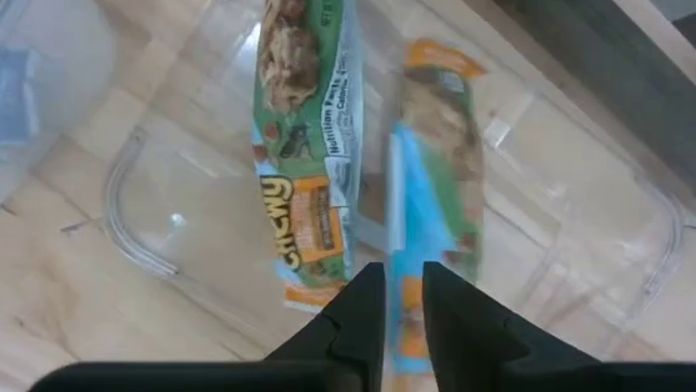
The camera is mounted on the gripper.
Q1. Could you estimate how much farther pixel (279,220) is from the camera than pixel (542,351)?
1) 8.2 cm
2) 5.6 cm
A1. 1) 8.2 cm

Q2. Can you tell how far pixel (33,296) is from the camera?
1) 34.1 cm
2) 16.4 cm
A2. 2) 16.4 cm

Q3. how far between pixel (70,236) and pixel (544,295)
1) 19.9 cm
2) 29.8 cm
A3. 1) 19.9 cm

Q4. What's the spatial distance between pixel (261,307) and pixel (279,220)?
1) 2.6 cm
2) 4.9 cm
3) 9.5 cm
4) 18.3 cm
A4. 2) 4.9 cm

Q5. Tell me how far into the scene pixel (564,315) sits, measured from the camera.
1) 18.0 cm
2) 35.3 cm
3) 25.2 cm
4) 12.8 cm
A5. 1) 18.0 cm

Q6. Give the depth of pixel (70,236) relative to the camera.
1) 16.1 cm
2) 7.7 cm
A6. 1) 16.1 cm

Q7. How far away does pixel (261,307) sit from the point where this was shot?
1) 8.6 cm
2) 33.4 cm
3) 4.4 cm
4) 17.0 cm
A7. 4) 17.0 cm

